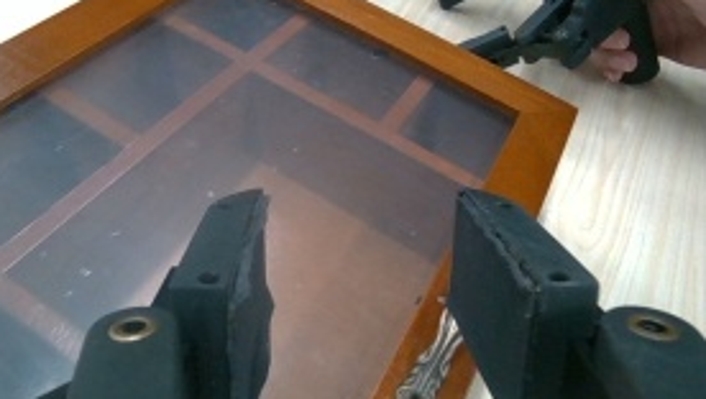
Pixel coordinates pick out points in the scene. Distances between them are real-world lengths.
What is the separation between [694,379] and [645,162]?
317 millimetres

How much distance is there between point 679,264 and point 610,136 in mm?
91

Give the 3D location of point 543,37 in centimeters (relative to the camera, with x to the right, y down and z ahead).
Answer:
(10.3, -8.9, 31.3)

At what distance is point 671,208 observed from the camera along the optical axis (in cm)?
32.5

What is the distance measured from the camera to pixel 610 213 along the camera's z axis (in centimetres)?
31.0

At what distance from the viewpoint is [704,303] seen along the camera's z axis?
0.286 metres

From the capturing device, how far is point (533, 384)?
0.257ft

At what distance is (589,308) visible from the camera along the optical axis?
2.98 inches

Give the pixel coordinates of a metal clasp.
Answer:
[428, 367]

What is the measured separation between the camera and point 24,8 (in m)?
0.293

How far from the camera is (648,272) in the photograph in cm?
28.9

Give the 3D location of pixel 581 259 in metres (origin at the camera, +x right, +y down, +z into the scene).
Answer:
(0.112, 0.030, 0.283)

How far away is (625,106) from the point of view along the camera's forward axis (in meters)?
0.379
